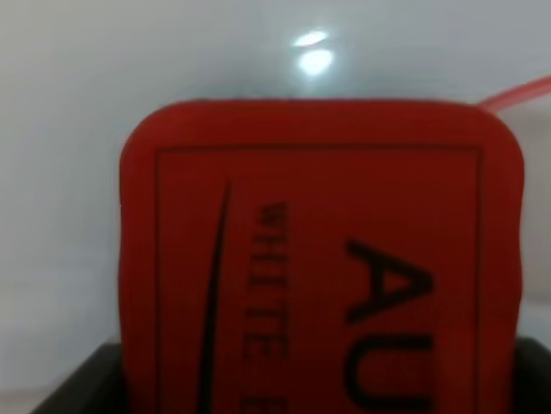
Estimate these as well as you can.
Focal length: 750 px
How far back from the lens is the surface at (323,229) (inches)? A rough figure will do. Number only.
4
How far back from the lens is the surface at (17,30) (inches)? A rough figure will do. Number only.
5
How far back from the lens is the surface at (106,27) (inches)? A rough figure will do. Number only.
5
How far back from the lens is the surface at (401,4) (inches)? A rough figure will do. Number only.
5
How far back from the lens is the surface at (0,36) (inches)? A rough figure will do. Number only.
5
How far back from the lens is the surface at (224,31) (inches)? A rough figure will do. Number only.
5
